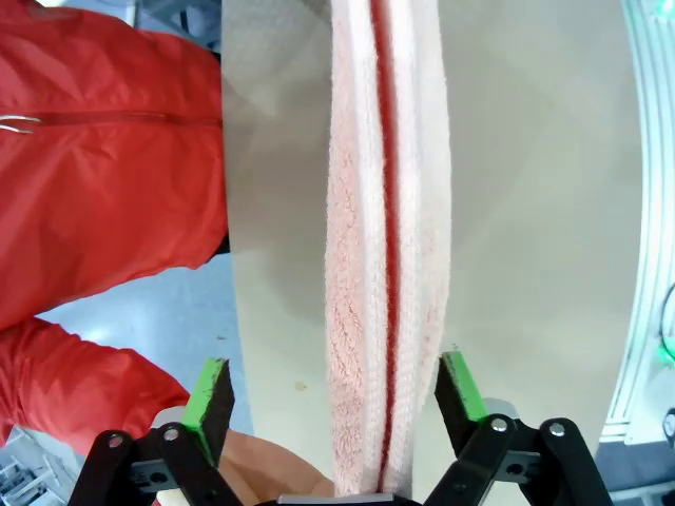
Depth of the surface at (291,411) from the viewer, in m? Tell me briefly.
Looks like 0.607 meters.
Compute the depth of the surface at (540,117) in camera coordinates. I need it in m. Answer in a sentence.
I'd estimate 0.410 meters.
I'd like the distance from the camera to the surface at (597,266). I need it in m. Tell me briefly.
Close to 0.422 meters.
Depth to the surface at (54,486), please. I need it in m. Tell me briefly.
Roughly 3.029 meters.
